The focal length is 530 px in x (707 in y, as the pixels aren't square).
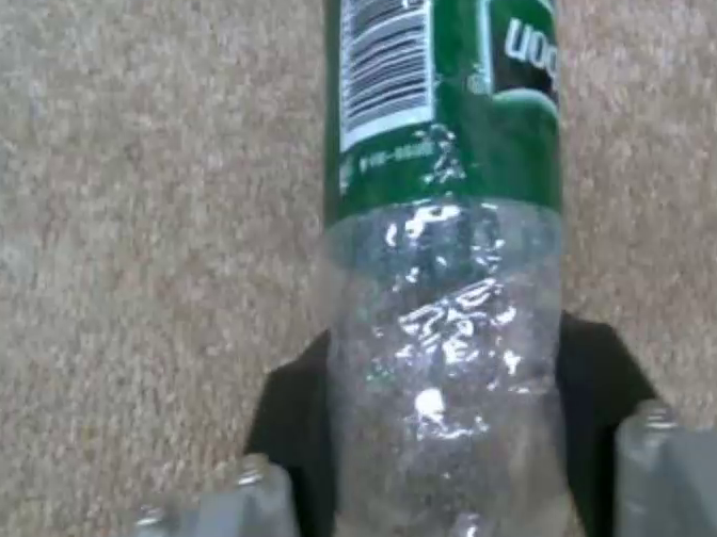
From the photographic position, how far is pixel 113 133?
147 millimetres

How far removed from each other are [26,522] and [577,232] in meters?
0.144

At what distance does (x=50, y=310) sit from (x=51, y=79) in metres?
0.050

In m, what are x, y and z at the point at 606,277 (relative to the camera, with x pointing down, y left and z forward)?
(0.002, -0.068, 0.139)

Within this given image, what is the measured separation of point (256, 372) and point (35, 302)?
5.5cm

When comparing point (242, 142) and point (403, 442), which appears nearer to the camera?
point (403, 442)

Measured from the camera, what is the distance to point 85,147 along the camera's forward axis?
0.477 ft

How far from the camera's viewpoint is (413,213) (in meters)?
0.094

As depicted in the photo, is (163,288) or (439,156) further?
(163,288)

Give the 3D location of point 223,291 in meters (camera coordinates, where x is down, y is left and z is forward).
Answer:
(0.004, 0.034, 0.136)

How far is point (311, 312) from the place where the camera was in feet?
0.444

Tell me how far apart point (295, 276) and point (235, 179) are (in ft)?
0.086

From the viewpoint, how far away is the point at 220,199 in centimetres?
14.2

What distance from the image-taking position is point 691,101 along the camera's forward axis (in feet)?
0.505

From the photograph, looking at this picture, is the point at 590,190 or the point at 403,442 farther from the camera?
the point at 590,190

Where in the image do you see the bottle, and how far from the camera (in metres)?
(443,92), 0.093 metres

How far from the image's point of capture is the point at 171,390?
0.425 feet

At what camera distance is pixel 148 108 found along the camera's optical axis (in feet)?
0.488
